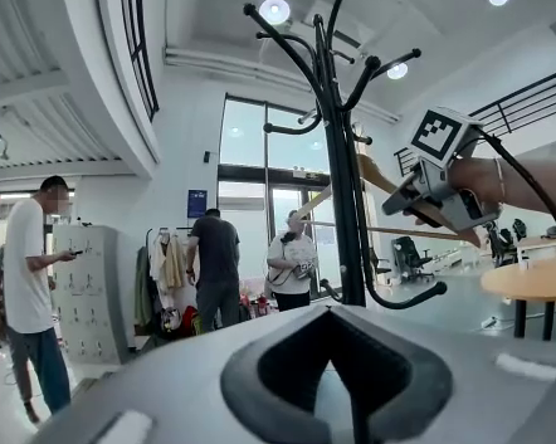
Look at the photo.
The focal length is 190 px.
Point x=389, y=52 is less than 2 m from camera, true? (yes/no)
no

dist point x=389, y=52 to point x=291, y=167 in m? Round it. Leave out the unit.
3.8

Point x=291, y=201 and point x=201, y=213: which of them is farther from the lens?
point x=291, y=201

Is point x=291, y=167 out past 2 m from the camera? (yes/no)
yes

